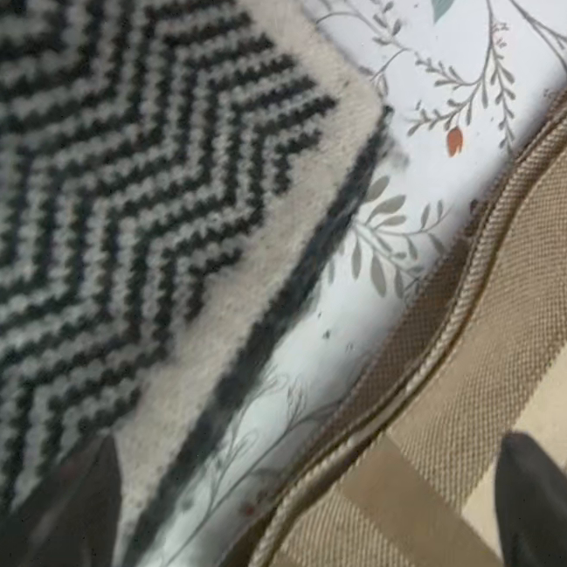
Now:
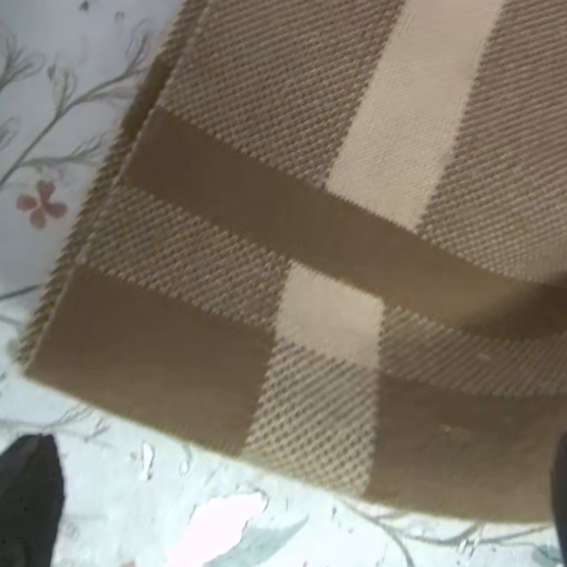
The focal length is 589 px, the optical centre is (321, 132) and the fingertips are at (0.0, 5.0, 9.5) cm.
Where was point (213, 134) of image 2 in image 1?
[407, 456]
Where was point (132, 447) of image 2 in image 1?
out of view
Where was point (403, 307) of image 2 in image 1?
out of view
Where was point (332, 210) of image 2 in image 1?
[459, 533]
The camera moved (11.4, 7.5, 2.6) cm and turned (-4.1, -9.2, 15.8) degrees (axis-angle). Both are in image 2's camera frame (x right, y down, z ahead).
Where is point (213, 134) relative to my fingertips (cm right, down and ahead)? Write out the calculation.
In image 1: (407, 456)
Lens distortion: small
Without the rotation = (407, 456) rotated by (4.1, 9.2, -15.8) degrees = (583, 369)
Parallax in x = 583 - 213 = 370 px
Pixels from centre = 583 - 321 = 262 px
Depth = (focal length · move right - pixels from centre · move ahead) / parallax = (589 · 11.4 - 262 · 2.6) / 370 = (6714.6 - 681.2) / 370 = 6033.4 / 370 = 16.3 cm
Right of the camera = (x - centre x) · depth / focal length = (213 - 321) · 16.3 / 589 = -3.0 cm
Down from the camera = (y - centre y) · depth / focal length = (134 - 132) · 16.3 / 589 = 0.1 cm
Offset = (right, down, depth) - fingertips = (-3.0, 0.1, 16.3) - (0.0, 5.0, 9.5) = (-3.0, -4.9, 6.8) cm
Between the fingers? no
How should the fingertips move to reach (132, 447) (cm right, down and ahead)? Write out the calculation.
In image 1: out of view, so can't triangulate
Depth ≈ 16.0 cm
Right of the camera ≈ -5.1 cm
Down from the camera ≈ 8.0 cm
Offset = (right, down, depth) - fingertips = (-5.1, 8.0, 16.0) - (0.0, 5.0, 9.5) = (-5.1, 3.0, 6.5) cm
Between the fingers? no
